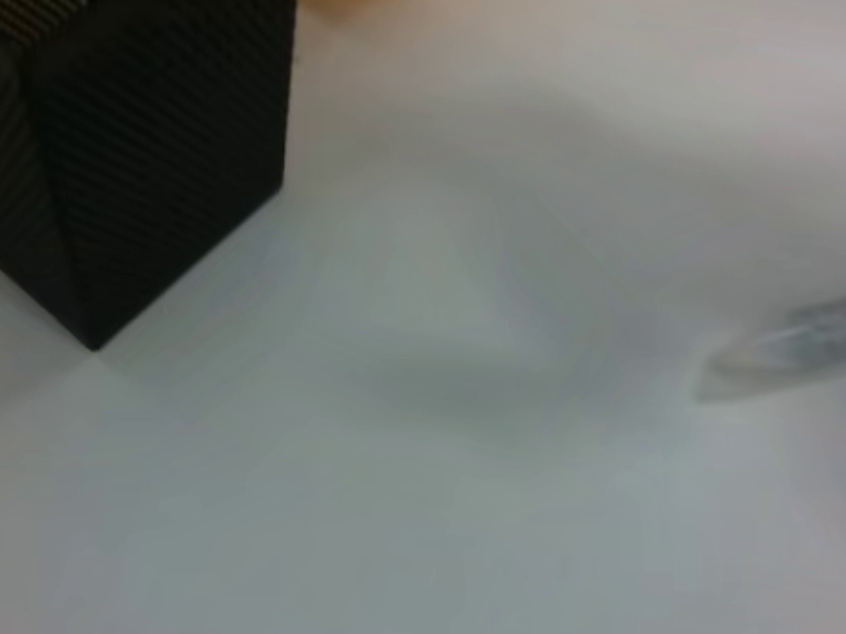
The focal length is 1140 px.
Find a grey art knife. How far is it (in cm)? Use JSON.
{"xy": [802, 343], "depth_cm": 29.4}
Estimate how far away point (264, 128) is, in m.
0.275
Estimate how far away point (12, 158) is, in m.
0.226
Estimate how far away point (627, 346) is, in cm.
29.4
